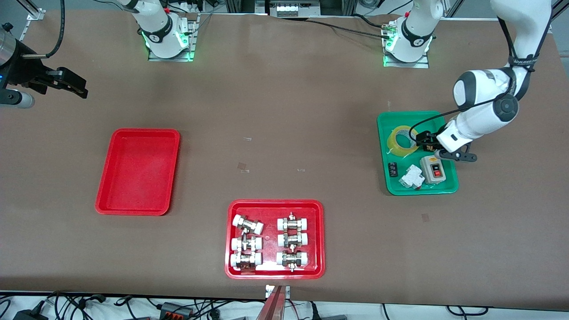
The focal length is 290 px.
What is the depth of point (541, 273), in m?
0.986
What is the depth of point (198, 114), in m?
1.185
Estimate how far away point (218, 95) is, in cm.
121.5
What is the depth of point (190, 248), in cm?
101.3
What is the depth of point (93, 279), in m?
0.978
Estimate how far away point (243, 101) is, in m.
1.204
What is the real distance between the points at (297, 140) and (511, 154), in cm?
83.3
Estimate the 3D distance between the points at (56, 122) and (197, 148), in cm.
59.4
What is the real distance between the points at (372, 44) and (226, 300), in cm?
119.5
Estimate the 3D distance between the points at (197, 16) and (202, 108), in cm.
48.8
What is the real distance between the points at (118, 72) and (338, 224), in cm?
111.5
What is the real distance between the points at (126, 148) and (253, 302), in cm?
75.1
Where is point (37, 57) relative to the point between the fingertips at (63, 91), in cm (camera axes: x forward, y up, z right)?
-11.8, 3.6, 4.0
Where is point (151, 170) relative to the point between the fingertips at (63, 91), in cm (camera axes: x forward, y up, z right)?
43.7, -19.9, 0.1
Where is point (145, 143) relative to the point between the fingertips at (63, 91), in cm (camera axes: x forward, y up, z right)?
47.2, -9.4, -3.9
